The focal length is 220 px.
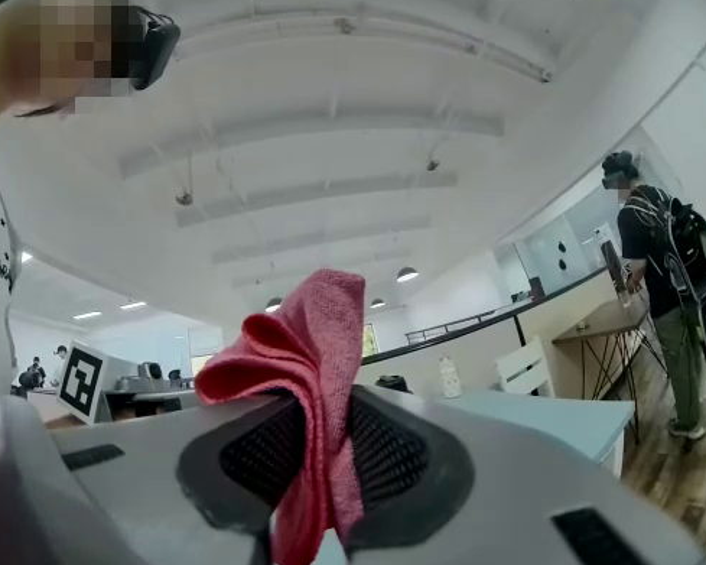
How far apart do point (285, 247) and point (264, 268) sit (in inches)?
36.51

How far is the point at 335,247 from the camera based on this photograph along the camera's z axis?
5.20 metres

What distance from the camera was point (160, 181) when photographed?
83.34 inches

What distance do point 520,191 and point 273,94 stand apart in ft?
12.18

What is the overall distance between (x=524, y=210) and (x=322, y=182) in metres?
3.31

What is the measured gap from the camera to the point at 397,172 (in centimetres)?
358.4

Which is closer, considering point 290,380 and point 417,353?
point 290,380

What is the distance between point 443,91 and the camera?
214.0 cm

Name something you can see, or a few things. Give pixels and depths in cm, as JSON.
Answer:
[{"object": "cloth", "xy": [309, 374], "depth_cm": 9.5}]

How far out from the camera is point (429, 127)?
2520 mm

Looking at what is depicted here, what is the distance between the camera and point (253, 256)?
446.1cm

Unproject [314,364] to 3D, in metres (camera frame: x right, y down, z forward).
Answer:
(-0.018, 0.039, 0.098)

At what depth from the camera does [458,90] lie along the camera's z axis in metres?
2.12

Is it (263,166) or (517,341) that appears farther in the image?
(263,166)

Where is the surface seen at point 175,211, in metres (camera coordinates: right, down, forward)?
(-2.798, -1.120, 2.716)

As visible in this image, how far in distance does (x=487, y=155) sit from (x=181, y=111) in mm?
4560

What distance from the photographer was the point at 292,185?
324.7cm

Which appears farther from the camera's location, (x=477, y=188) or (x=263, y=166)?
(x=477, y=188)
